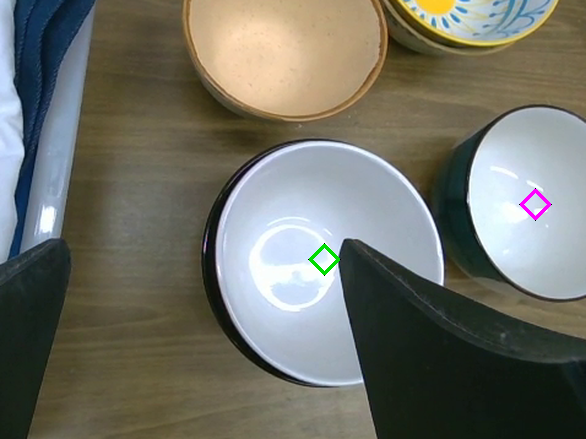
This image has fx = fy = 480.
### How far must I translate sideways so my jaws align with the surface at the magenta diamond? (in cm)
Right 21.1 cm.

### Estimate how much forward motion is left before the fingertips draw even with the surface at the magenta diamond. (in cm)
Approx. 11.2 cm.

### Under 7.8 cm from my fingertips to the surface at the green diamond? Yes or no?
No.

